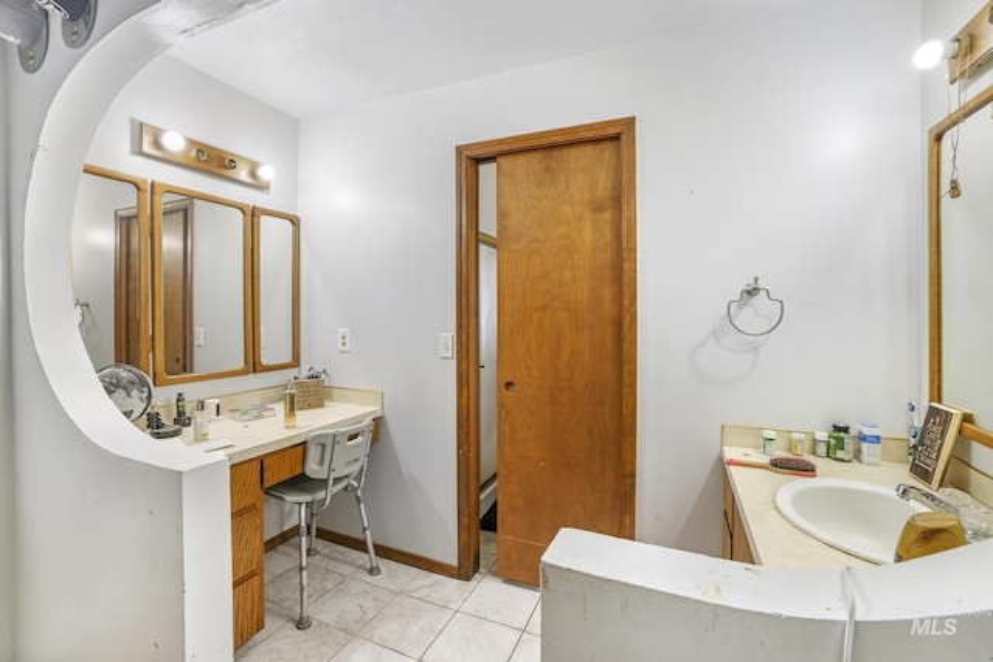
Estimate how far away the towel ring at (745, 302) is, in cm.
163.9
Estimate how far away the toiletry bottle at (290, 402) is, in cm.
200.0
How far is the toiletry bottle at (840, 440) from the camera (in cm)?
151.4
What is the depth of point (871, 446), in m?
1.46
